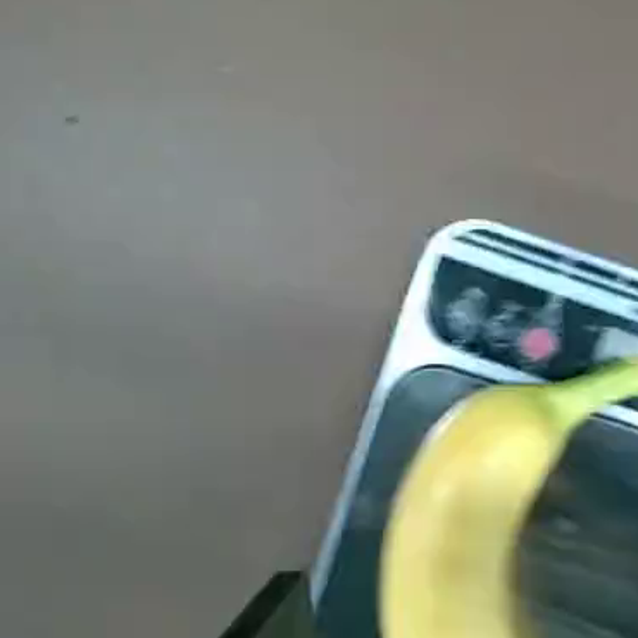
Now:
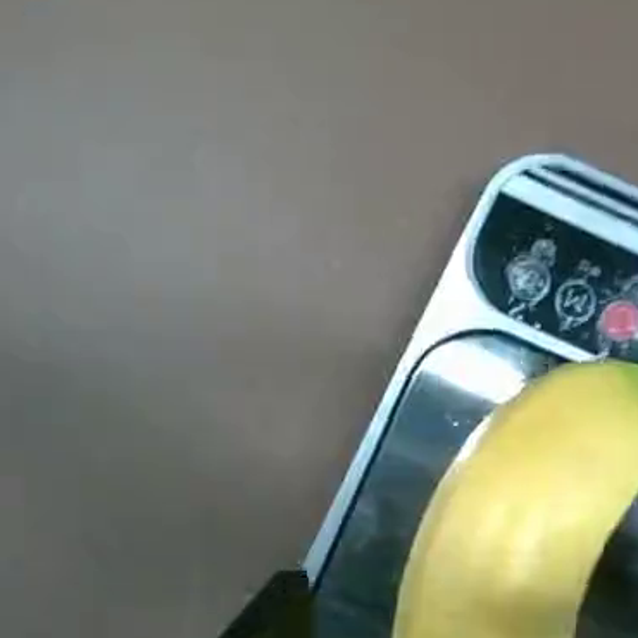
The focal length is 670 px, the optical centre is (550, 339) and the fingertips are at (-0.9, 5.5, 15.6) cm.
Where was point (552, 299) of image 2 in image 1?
[484, 331]
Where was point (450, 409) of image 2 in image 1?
[414, 419]
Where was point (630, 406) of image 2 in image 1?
[525, 418]
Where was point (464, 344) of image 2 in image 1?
[420, 374]
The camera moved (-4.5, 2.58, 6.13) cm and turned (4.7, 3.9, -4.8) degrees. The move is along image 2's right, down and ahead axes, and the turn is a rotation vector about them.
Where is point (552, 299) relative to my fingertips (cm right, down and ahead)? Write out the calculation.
Same point in image 1: (484, 331)
Lens distortion: small
Without the rotation = (484, 331) rotated by (-4.7, -3.9, 4.8) degrees = (436, 379)
Disparity in x = 436 − 552 = -116 px
Pixels from centre = 436 − 550 = -114 px
Depth = (focal length × move right − pixels from centre × move ahead) ÷ disparity = (670 × (-4.5) − (-114) × 6.13) ÷ (-116) = (-3015 − (-698.82)) ÷ (-116) = -2316.18 ÷ (-116) = 20.0 cm
Right of the camera = (x − centre x) × depth ÷ focal length = (552 − 550) × 20.0 ÷ 670 = 0.1 cm
Down from the camera = (y − centre y) × depth ÷ focal length = (299 − 339) × 20.0 ÷ 670 = -1.2 cm
From the fingertips = (right, down, depth) − fingertips = (0.1, -1.2, 20.0) − (-0.9, 5.5, 15.6) = (1.0, -6.7, 4.4) cm
Would closing now pinch that exact spot? no
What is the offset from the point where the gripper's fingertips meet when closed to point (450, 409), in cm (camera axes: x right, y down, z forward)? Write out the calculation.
Same point in image 1: (414, 419)
Lens distortion: small
Without the rotation = (414, 419) rotated by (-4.7, -3.9, 4.8) degrees = (355, 463)
Disparity in x = 355 − 450 = -95 px
Pixels from centre = 355 − 550 = -195 px
Depth = (focal length × move right − pixels from centre × move ahead) ÷ disparity = (670 × (-4.5) − (-195) × 6.13) ÷ (-95) = (-3015 − (-1195.35)) ÷ (-95) = -1819.65 ÷ (-95) = 19.2 cm
Right of the camera = (x − centre x) × depth ÷ focal length = (450 − 550) × 19.2 ÷ 670 = -2.9 cm
Down from the camera = (y − centre y) × depth ÷ focal length = (409 − 339) × 19.2 ÷ 670 = 2.0 cm
From the fingertips = (right, down, depth) − fingertips = (-2.9, 2.0, 19.2) − (-0.9, 5.5, 15.6) = (-2.0, -3.5, 3.6) cm
Would closing now pinch that exact spot? no
